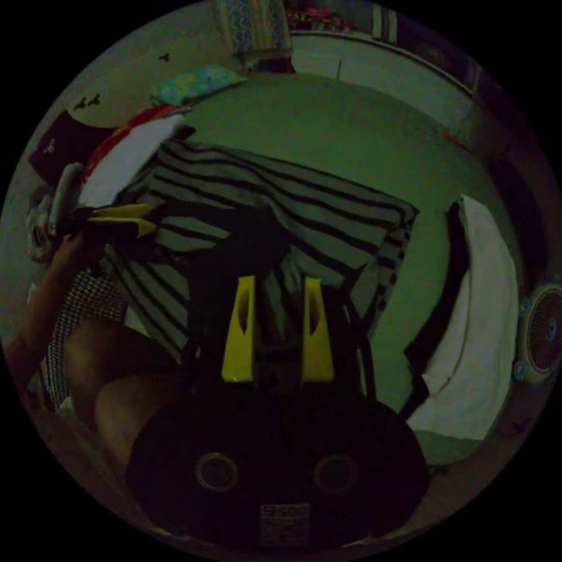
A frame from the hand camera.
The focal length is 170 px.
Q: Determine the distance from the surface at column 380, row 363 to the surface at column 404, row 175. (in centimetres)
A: 39.8 cm.
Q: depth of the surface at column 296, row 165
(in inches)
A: 10.8 in.
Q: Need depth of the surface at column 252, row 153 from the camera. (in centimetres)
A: 29.9 cm.
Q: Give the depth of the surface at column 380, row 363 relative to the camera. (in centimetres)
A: 18.3 cm.
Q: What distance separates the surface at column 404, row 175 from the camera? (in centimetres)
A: 26.9 cm.
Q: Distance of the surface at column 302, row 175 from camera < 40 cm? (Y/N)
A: Y.
